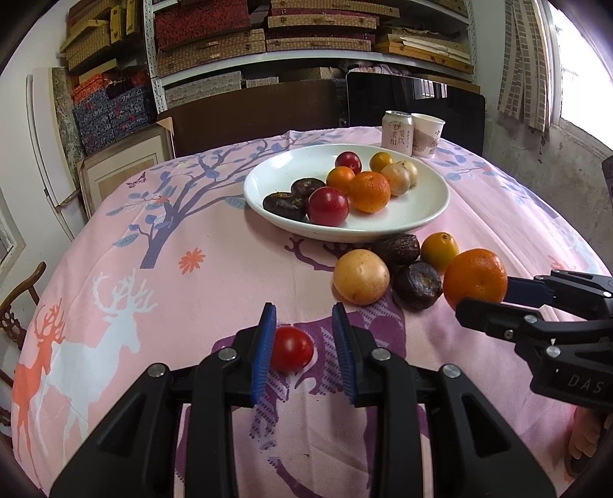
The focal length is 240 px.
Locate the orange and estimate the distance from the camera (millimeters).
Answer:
(475, 279), 110 millimeters

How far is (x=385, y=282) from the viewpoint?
164 millimetres

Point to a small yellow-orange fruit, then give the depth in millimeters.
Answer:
(439, 250), 171 millimeters

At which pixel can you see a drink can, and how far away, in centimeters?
[397, 132], 37.9 centimeters

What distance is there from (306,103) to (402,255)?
1091 mm

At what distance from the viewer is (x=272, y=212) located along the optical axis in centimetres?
23.6

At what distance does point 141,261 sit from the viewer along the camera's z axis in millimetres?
233

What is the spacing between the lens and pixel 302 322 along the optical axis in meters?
0.168

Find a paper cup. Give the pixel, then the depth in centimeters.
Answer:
[428,135], 37.7 centimeters

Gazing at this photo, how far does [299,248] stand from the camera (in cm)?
22.9

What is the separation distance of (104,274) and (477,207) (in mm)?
501

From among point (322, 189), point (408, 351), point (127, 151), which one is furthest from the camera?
point (127, 151)

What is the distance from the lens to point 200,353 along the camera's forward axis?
150 millimetres

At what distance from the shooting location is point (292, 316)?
173mm

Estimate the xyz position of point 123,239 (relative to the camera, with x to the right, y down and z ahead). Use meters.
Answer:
(-0.261, -0.019, 0.270)

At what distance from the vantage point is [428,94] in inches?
36.37

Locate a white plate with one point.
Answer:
(422, 218)

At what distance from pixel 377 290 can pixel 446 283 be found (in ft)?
0.166

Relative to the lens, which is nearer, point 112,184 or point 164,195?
point 164,195

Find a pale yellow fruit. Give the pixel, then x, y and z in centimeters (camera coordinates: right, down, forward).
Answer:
[361, 277], at (4.1, 1.8, 16.3)

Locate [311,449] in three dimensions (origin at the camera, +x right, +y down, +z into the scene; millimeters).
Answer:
(5, 112, 100)

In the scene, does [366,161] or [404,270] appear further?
[366,161]

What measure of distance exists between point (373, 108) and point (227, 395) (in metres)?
1.232
